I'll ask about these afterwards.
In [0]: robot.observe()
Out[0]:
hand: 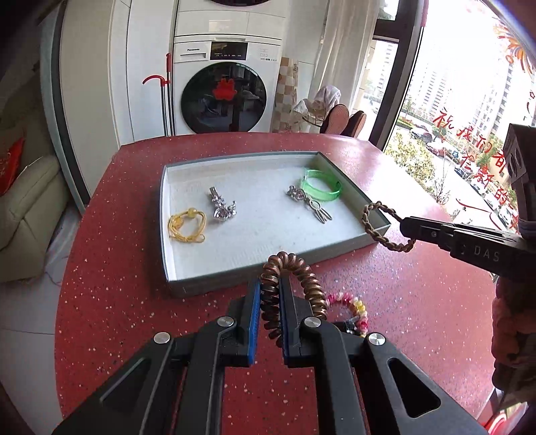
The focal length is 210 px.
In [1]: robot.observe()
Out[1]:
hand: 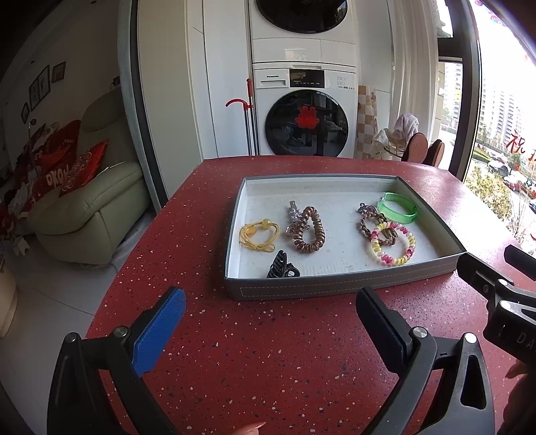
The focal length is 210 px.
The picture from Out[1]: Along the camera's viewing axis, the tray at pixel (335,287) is 184 mm out.
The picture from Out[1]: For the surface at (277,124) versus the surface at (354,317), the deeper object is the surface at (277,124).
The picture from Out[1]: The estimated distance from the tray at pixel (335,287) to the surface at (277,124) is 1113 mm.
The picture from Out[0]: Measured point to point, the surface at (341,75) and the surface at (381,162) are 801 mm apart.
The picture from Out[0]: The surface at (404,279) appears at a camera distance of 241 mm.
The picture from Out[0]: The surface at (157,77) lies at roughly 613 mm from the camera.
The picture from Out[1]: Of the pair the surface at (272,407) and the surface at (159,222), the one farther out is the surface at (159,222).
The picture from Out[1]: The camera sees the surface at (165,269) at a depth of 236 mm.
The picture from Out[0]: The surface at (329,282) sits 227 mm from the camera.
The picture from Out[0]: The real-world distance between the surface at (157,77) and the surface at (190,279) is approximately 927 mm.
